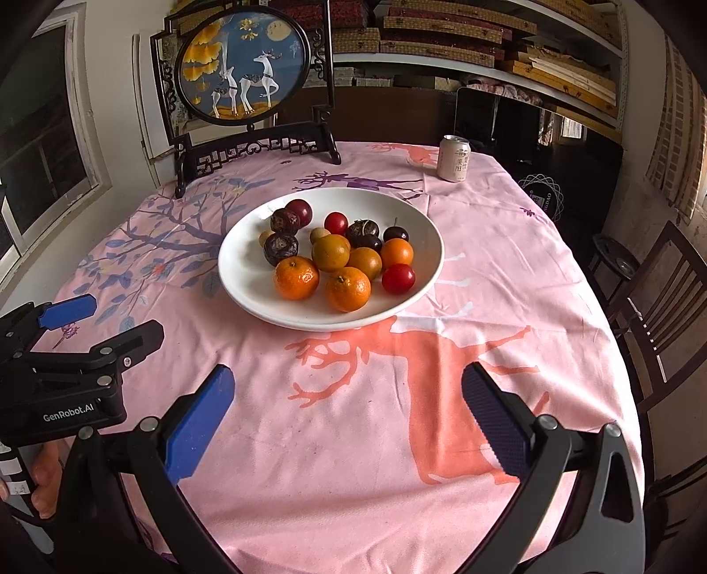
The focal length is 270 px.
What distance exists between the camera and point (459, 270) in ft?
0.998

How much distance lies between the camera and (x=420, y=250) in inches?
12.07

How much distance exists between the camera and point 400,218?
0.353 metres

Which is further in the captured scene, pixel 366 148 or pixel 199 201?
pixel 366 148

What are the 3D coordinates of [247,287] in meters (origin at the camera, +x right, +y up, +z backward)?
(-0.109, 0.001, -0.275)

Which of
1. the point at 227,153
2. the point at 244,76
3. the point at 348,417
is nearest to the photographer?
the point at 348,417

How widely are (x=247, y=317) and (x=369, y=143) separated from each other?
621mm

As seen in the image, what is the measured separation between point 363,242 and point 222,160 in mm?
489

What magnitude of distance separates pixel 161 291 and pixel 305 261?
20.4 centimetres

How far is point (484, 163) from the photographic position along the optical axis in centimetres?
58.9

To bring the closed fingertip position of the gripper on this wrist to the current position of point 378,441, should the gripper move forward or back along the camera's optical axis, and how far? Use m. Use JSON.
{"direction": "forward", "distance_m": 0.049}

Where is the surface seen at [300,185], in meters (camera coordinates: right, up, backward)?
(-0.090, 0.189, -0.470)

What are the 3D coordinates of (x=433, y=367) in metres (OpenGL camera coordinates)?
(0.072, -0.068, -0.219)

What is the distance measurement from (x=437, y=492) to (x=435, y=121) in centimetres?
127.7

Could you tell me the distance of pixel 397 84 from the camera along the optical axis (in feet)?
3.518

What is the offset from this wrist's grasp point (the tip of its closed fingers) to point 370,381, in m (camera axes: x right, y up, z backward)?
(0.016, -0.040, -0.086)

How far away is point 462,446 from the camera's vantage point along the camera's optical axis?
0.168m

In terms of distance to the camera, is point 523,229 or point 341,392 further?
point 523,229

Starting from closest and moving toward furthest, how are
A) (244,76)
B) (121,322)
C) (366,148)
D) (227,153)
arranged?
(121,322)
(244,76)
(227,153)
(366,148)

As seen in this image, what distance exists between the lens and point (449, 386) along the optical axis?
0.205m

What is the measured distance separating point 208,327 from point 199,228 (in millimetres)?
224

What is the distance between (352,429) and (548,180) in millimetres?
1349

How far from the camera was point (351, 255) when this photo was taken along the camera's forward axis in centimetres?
27.4

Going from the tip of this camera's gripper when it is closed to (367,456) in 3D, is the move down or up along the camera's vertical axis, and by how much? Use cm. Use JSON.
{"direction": "down", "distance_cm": 8.5}

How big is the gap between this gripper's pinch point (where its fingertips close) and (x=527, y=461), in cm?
9.2

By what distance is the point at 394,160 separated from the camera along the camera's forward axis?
22.71 inches
